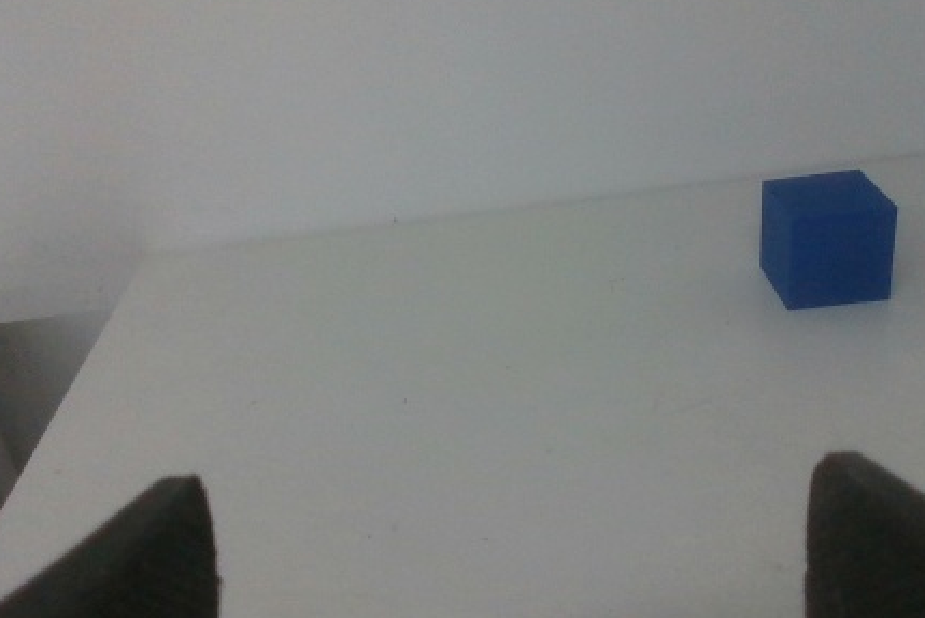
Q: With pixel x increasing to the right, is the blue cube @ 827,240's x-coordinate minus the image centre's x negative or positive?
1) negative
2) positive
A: 2
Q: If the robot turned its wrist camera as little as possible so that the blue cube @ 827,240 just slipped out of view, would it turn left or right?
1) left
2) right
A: 1
